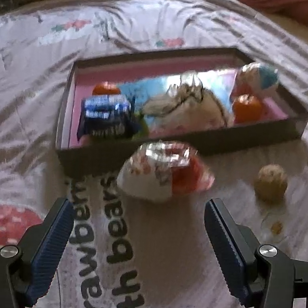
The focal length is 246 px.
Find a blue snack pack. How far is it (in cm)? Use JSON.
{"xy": [108, 116], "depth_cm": 23.8}
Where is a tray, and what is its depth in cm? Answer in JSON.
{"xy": [238, 138], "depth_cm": 25.1}
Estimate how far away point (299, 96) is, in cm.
33.8
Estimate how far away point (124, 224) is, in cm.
20.3
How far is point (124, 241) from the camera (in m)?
0.192
